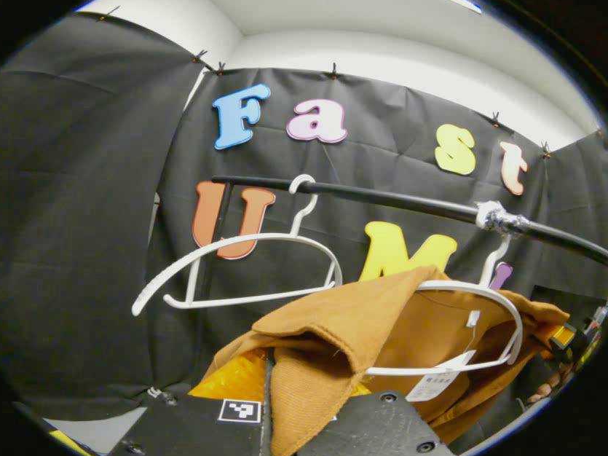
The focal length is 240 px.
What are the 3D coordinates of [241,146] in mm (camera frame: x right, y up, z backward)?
(-232, 354, -815)

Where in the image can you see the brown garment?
(398, 320)

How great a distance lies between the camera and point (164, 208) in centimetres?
79.0

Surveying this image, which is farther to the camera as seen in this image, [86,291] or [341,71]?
[341,71]

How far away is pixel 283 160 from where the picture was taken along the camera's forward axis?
792 millimetres

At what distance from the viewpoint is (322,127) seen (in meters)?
0.777

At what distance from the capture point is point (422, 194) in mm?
707

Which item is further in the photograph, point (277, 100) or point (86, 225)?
point (277, 100)

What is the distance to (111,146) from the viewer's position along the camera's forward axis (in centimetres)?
56.6

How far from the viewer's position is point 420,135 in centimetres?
72.5

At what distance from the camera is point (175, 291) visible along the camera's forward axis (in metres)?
0.760

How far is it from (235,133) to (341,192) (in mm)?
732

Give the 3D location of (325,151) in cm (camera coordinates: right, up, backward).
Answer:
(8.0, 30.0, -77.0)

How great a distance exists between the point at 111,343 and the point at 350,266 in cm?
98.5

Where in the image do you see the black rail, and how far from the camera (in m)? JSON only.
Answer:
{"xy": [398, 202], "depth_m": 0.223}

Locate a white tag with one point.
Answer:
(435, 382)

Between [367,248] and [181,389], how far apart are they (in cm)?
106.6

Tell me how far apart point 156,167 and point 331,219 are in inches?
27.51

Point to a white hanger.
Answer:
[516, 337]

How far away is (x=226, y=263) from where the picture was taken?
752mm
